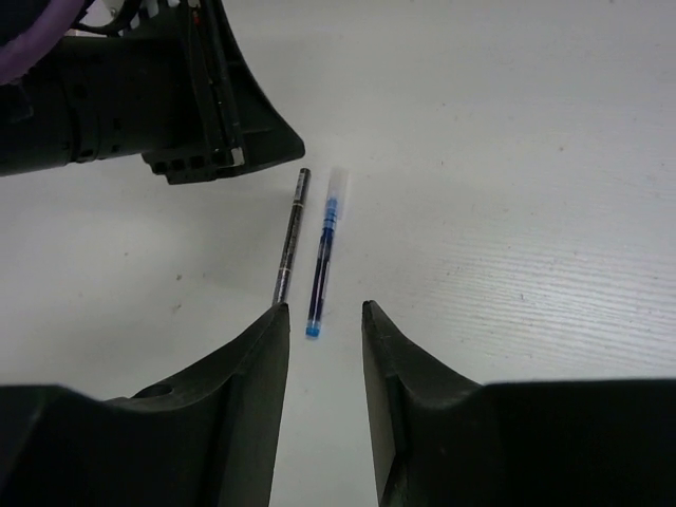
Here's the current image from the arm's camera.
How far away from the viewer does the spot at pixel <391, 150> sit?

35.1 centimetres.

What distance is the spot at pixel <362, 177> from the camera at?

34.8 centimetres.

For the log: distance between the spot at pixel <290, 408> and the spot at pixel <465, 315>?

13.7 centimetres.

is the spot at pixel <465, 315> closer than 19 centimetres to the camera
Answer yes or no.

No.

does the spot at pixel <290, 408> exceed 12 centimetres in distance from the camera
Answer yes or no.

Yes.

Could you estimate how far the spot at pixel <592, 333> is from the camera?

25.7 centimetres.

